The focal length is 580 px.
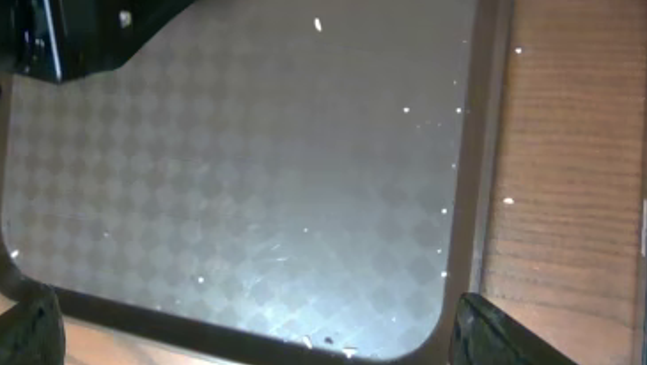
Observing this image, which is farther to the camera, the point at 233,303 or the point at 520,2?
the point at 233,303

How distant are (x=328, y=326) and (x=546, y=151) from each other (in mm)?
136

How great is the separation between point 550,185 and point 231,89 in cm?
16.4

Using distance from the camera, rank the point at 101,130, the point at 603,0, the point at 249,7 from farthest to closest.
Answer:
the point at 101,130, the point at 249,7, the point at 603,0

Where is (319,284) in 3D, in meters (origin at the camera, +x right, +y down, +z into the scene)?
(-0.003, 0.052, 0.306)

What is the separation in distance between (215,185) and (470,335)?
0.758ft

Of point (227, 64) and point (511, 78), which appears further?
point (227, 64)

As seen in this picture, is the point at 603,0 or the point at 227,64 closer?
the point at 603,0

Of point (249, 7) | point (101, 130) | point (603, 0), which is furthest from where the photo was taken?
point (101, 130)

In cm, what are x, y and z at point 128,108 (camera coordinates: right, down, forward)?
(-11.4, -4.3, 32.3)

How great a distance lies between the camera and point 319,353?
0.309 metres

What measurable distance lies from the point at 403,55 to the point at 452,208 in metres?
0.078

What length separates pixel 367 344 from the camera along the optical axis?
0.302m

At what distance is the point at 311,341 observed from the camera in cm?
30.9

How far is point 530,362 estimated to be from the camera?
80 mm

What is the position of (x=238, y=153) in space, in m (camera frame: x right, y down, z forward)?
(-0.047, -0.016, 0.310)

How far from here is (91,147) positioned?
1.086 feet

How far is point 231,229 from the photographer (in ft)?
1.032

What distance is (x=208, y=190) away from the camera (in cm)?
31.6

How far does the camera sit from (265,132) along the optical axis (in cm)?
30.6

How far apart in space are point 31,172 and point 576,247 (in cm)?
30.5

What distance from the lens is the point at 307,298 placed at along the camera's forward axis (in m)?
0.308

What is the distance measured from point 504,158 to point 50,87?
262 millimetres
